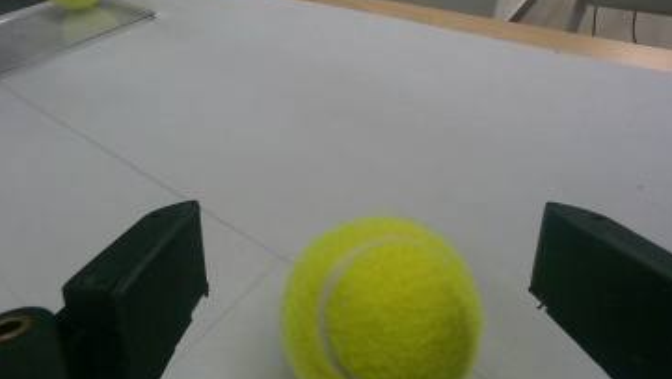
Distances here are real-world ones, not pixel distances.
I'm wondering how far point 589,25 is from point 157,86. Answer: They're about 1841 mm apart.
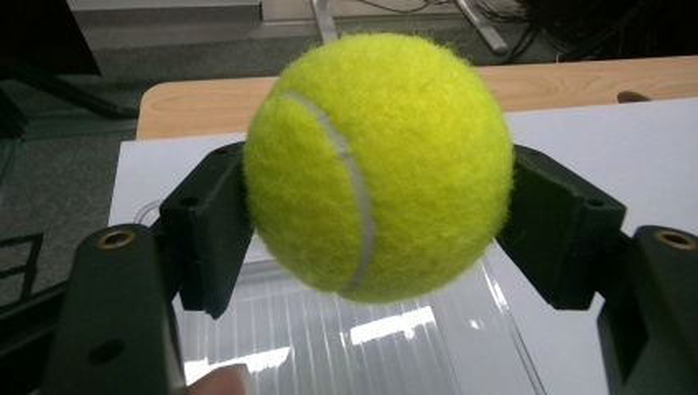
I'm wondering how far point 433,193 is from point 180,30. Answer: They're about 1709 mm apart.
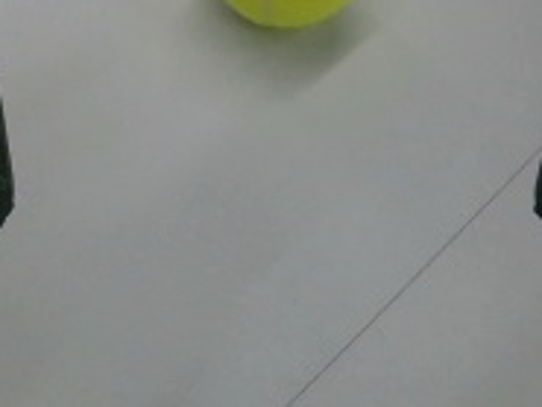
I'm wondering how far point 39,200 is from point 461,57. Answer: They're about 181 mm apart.
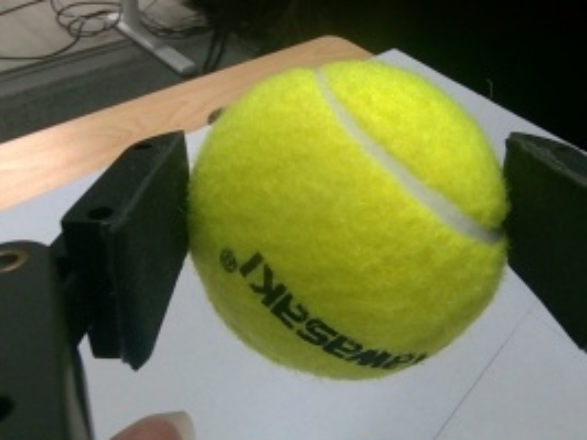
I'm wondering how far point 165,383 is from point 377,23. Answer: They're about 1397 mm apart.
